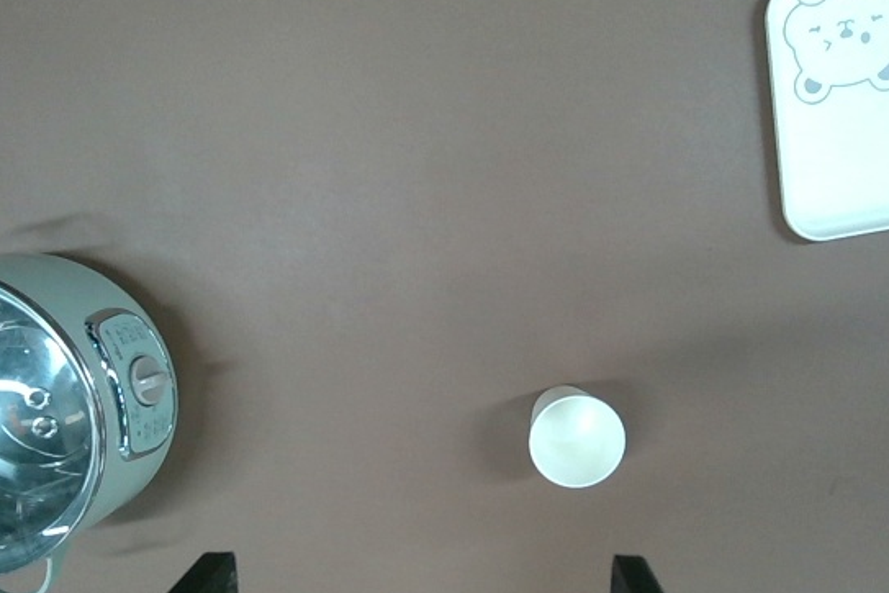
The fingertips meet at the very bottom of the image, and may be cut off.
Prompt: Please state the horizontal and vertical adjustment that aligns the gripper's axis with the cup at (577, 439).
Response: 0.098 m right and 0.037 m down.

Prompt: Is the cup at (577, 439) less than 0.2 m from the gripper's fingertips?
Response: No.

